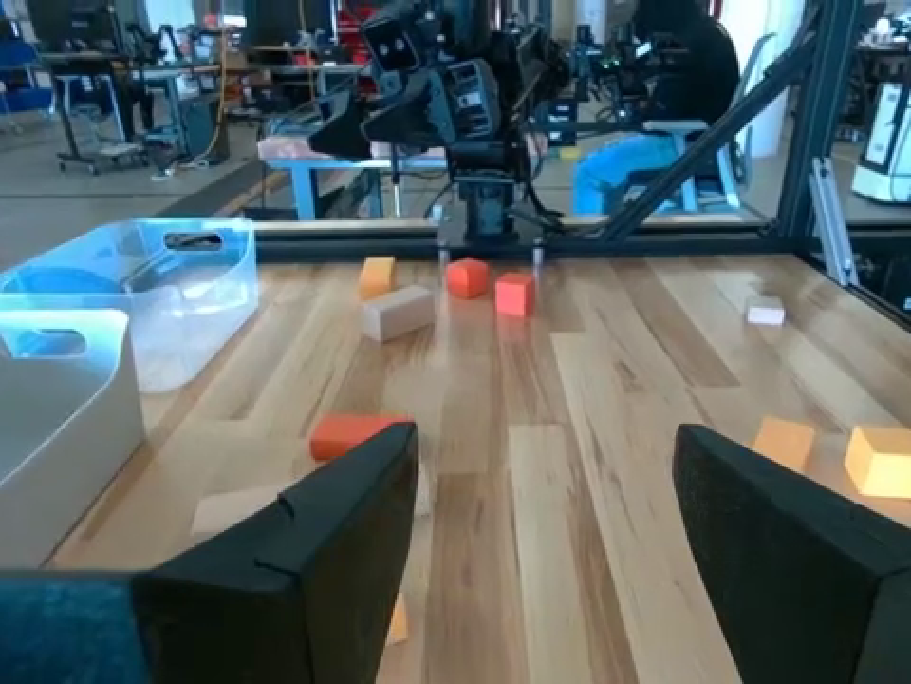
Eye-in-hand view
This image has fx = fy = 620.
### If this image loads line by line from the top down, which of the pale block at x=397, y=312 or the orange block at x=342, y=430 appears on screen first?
The pale block

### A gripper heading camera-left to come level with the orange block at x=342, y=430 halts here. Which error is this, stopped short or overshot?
Stopped short

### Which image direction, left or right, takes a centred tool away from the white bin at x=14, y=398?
Right

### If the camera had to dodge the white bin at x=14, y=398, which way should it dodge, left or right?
Right

